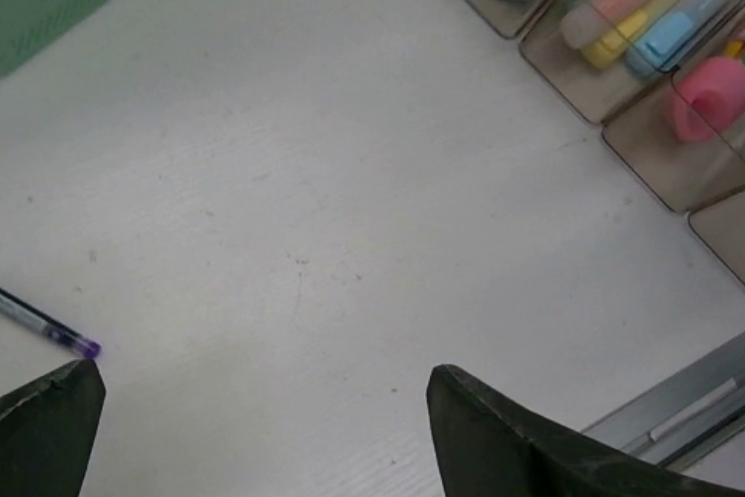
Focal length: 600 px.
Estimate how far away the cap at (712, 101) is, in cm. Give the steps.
True span ≈ 4.0 cm
Opposite edges: (690, 75), (731, 124)
Apparent span = √((731 − 690)² + (124 − 75)²) = 64 px
Distance from the camera = focal length × true span ÷ apparent span = 600 × 4.0 ÷ 64 = 37.5 cm
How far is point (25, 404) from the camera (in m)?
0.11
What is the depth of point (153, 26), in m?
0.35
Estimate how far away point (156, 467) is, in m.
0.30
